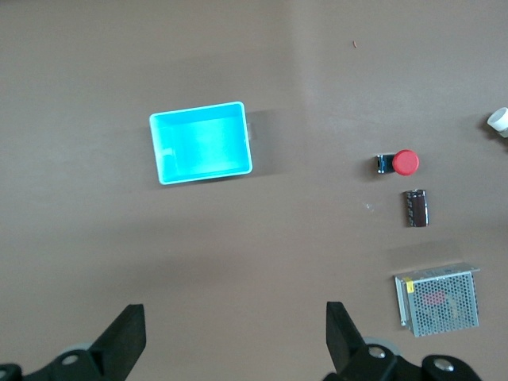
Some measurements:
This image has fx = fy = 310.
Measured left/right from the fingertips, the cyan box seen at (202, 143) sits 83 mm to the left.
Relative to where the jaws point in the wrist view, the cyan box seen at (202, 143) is 117 mm up.
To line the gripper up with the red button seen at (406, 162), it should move 231 mm to the right and 83 mm up.
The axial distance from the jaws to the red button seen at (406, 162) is 298 mm.
